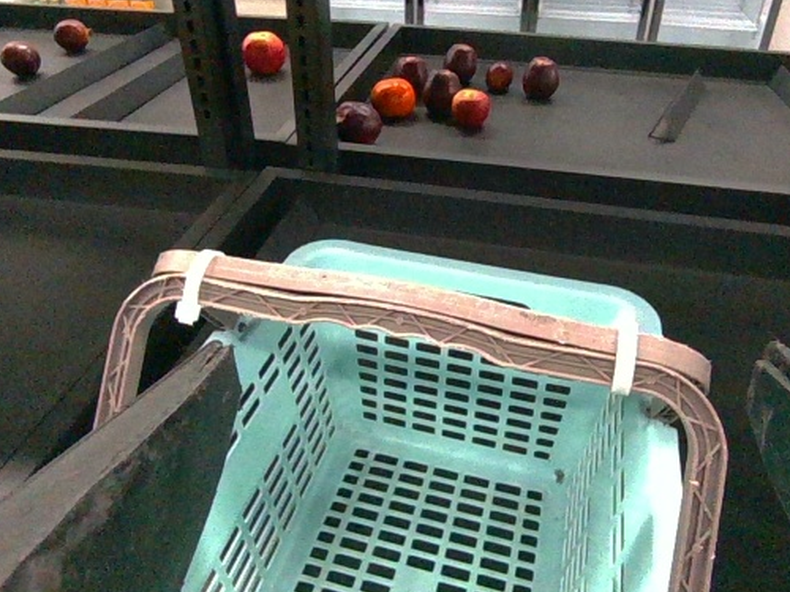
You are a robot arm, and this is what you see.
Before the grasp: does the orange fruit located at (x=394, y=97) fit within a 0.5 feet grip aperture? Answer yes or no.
yes
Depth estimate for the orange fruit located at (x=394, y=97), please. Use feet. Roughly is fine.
around 4 feet
